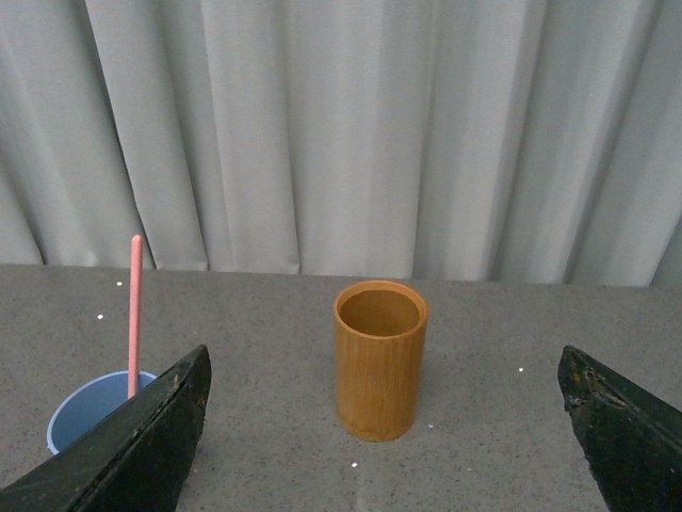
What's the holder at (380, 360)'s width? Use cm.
7.4 centimetres
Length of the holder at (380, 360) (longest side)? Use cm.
15.1 centimetres
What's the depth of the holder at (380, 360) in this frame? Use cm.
34.1 centimetres
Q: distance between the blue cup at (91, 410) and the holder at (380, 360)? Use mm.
227 millimetres
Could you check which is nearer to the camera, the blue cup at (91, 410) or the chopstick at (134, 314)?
the chopstick
